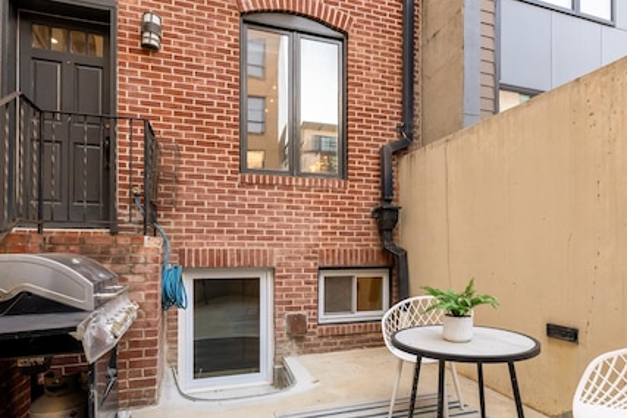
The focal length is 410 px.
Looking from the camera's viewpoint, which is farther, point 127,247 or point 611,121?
point 127,247

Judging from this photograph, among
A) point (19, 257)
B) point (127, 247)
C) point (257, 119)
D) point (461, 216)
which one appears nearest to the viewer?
point (19, 257)

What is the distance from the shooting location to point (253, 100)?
4319mm

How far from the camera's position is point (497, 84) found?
5.07 meters

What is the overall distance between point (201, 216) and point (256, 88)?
1.44 metres

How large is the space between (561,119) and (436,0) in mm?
2495

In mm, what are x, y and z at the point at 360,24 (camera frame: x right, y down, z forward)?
(530, -1987, 4592)

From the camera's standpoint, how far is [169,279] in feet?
10.7

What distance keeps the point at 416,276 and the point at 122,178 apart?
3.02 metres

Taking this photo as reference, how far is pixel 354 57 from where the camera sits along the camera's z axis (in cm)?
455

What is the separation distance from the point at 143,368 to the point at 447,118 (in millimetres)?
3675

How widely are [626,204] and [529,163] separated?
76cm

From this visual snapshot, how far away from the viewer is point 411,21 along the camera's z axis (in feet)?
15.5

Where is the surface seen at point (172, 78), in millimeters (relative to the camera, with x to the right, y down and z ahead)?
(-1290, -1190, 3983)

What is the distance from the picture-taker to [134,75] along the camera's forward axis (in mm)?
3887

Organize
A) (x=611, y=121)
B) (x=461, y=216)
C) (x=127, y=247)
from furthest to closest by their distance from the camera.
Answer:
1. (x=461, y=216)
2. (x=127, y=247)
3. (x=611, y=121)

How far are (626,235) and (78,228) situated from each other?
394cm

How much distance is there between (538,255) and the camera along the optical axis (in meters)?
2.75

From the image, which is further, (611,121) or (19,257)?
(611,121)

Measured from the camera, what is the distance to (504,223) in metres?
3.08

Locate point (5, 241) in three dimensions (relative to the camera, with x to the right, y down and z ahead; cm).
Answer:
(-191, 21, 264)

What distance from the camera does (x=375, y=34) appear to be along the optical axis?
15.2 feet
